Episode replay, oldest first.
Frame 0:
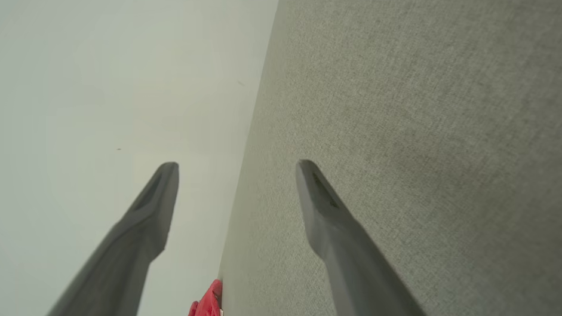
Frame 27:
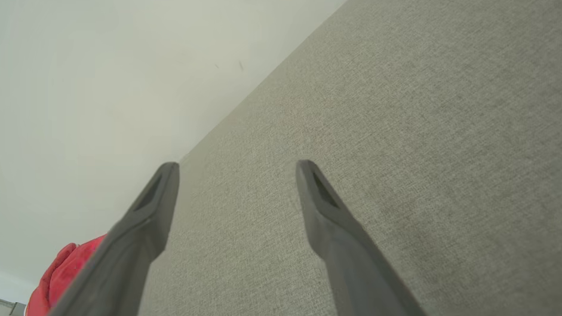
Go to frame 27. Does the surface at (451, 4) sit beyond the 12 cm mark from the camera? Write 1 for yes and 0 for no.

1

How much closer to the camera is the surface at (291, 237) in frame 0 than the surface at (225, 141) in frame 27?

11.8 cm

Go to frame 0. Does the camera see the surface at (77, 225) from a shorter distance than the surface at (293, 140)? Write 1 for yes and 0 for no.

0

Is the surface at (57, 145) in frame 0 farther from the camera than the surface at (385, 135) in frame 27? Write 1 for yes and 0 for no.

1

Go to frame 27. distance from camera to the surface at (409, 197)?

17.0 cm

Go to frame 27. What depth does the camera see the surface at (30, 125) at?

60.4 cm

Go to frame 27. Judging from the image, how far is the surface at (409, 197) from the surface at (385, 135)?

5.0 cm

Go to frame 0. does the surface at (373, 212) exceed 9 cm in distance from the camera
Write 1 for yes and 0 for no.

1

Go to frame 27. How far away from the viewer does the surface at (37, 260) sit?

88.1 cm

